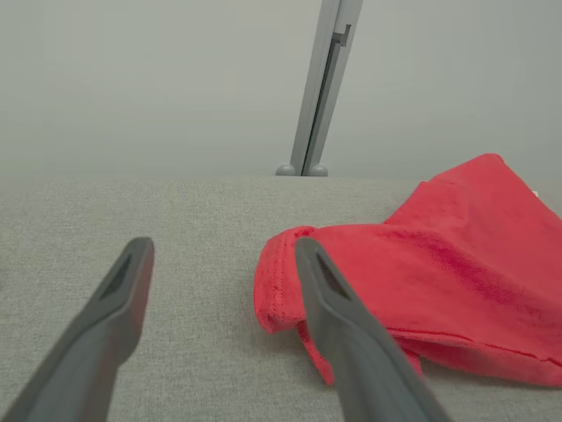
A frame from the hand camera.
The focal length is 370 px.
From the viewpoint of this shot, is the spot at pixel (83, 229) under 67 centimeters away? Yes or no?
yes
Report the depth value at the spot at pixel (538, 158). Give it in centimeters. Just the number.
88.9
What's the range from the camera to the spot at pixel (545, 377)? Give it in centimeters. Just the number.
23.5
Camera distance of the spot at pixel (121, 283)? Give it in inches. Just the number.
3.1
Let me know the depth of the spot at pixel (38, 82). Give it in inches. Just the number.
22.7
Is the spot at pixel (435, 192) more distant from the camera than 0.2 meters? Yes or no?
yes
